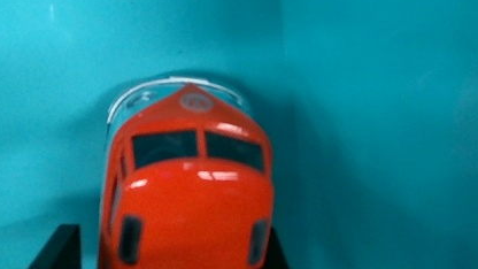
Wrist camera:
**Question:** whats the distance to the bus located at <186, 223> from the gripper fingers
Measure in centimeters.
**Answer:** approximately 6.2 cm

